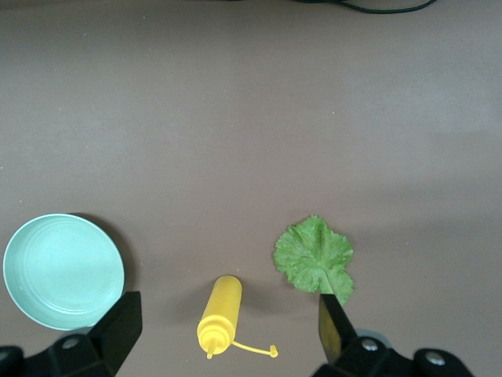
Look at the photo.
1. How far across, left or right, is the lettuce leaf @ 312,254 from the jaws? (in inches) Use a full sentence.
To line the gripper up with the lettuce leaf @ 312,254, it needs to move 4.3 in right.
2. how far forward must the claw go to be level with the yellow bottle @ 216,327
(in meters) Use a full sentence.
The remaining forward travel before the fingers are even with the yellow bottle @ 216,327 is 0.187 m.
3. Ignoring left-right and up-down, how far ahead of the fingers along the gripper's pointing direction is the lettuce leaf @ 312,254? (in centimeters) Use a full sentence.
The axial distance from the jaws to the lettuce leaf @ 312,254 is 31.8 cm.
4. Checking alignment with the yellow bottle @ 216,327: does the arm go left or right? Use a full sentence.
To line up with the yellow bottle @ 216,327, the gripper must shift left.
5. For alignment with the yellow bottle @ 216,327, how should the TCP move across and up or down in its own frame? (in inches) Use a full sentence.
Aligning the claw with the yellow bottle @ 216,327 in the tool frame takes 1.2 in left and 5.1 in down.
